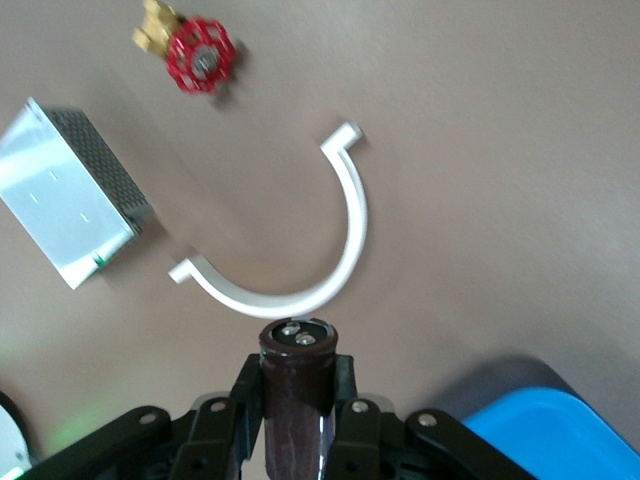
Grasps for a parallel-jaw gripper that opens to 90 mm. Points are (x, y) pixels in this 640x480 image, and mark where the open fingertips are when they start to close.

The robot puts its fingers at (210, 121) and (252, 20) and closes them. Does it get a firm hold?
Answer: No

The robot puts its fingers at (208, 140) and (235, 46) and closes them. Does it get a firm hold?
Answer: No

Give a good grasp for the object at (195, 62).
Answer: [[196, 107], [219, 8]]

